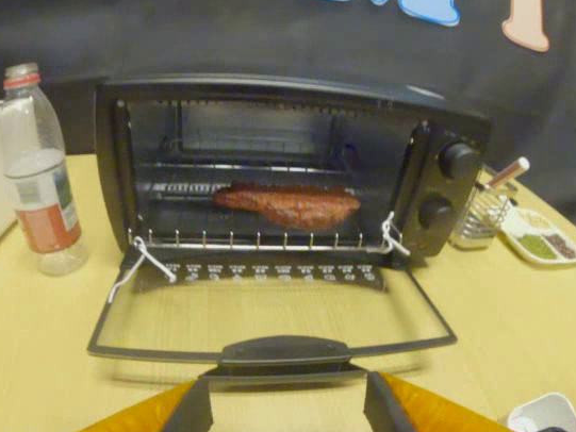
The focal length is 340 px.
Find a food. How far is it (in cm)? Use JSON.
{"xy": [288, 204], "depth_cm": 31.2}
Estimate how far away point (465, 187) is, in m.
0.31
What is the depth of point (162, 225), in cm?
33.2
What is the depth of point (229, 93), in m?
0.23
